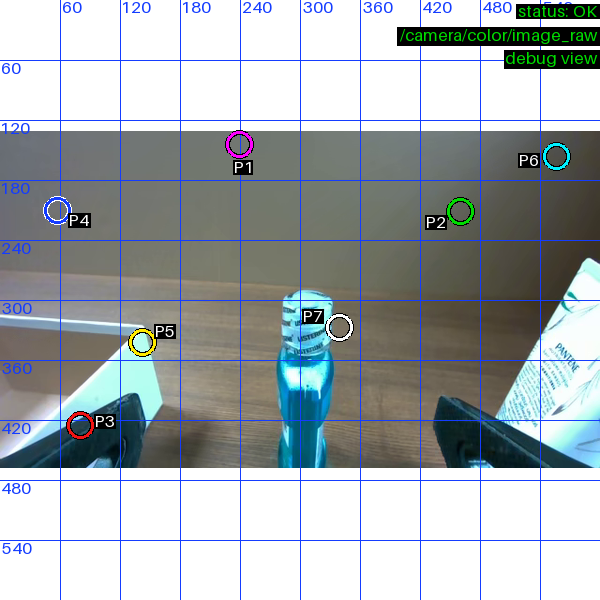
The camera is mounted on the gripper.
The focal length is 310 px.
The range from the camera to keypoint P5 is 11.2 inches.
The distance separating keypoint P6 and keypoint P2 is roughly 6.0 inches.
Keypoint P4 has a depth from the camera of 23.4 inches.
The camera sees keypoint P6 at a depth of 18.9 inches.
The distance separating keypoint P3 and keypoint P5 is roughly 9.3 inches.
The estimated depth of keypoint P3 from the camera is 2.7 inches.
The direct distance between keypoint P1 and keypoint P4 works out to 15.5 inches.
